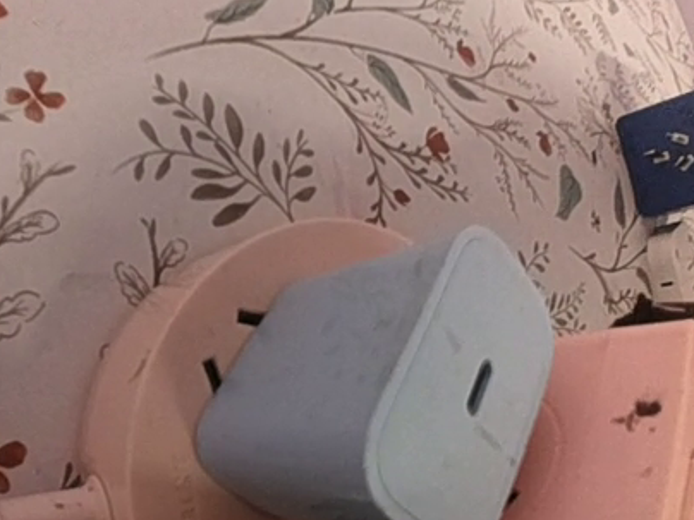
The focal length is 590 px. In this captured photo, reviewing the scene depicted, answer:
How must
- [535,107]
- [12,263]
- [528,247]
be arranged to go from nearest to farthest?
[12,263] < [528,247] < [535,107]

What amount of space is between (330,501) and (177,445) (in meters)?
0.033

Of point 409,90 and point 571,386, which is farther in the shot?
point 409,90

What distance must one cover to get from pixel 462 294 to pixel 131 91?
94 millimetres

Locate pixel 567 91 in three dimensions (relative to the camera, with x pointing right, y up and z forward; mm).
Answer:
(113, 86, 278)

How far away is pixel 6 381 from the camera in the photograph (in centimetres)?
9.6

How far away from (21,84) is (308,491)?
10.2cm

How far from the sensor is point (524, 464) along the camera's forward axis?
85 millimetres

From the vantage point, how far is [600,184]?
10.96 inches

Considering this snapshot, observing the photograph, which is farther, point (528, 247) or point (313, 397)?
point (528, 247)

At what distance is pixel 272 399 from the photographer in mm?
79

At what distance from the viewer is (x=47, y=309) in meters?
0.104

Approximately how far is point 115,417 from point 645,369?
8.6 cm

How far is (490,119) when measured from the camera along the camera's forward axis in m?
0.221

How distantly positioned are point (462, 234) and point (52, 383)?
8.1cm

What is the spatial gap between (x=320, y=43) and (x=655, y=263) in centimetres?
23.4

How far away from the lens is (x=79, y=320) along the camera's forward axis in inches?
4.27

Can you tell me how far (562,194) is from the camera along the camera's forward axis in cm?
24.7

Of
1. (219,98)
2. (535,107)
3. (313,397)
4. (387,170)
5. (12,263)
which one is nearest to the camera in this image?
(313,397)

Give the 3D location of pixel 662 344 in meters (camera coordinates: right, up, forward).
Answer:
(0.051, -0.013, 0.084)

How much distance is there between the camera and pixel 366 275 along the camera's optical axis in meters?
0.085

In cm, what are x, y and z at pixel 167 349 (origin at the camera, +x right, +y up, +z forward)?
(-2.9, -1.4, 9.0)

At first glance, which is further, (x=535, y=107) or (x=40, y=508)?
(x=535, y=107)
